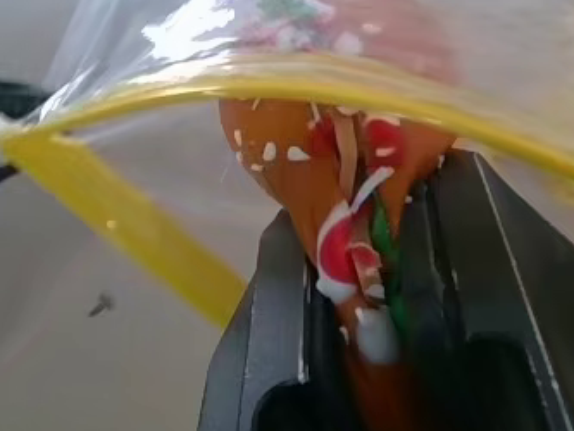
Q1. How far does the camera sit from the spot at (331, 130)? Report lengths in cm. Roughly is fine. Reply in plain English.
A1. The spot at (331, 130) lies at roughly 7 cm from the camera.

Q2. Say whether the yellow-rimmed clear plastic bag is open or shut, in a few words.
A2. It is open

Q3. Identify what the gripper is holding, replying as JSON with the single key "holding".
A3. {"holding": "orange-brown item with red, white and green markings"}

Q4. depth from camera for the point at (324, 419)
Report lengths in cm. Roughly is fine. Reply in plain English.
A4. The camera depth at the point at (324, 419) is 7 cm.

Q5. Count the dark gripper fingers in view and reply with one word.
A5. Two

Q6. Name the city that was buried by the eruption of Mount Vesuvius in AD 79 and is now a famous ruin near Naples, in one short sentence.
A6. The city was Pompeii.

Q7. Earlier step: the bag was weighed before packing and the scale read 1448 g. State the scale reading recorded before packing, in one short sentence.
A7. The scale read 1448 g.

